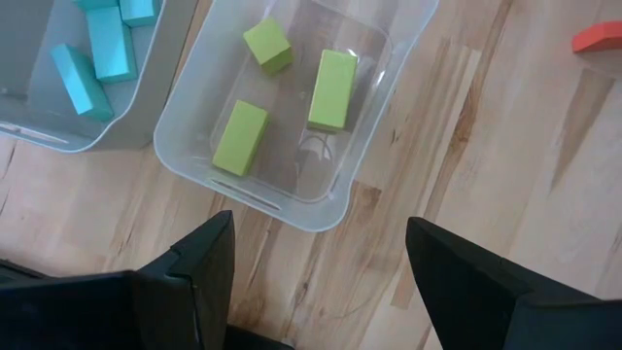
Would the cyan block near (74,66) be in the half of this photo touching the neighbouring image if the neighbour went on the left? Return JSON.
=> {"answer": "yes"}
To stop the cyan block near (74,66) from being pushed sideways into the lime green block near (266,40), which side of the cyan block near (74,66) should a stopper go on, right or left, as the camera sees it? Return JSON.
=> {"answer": "right"}
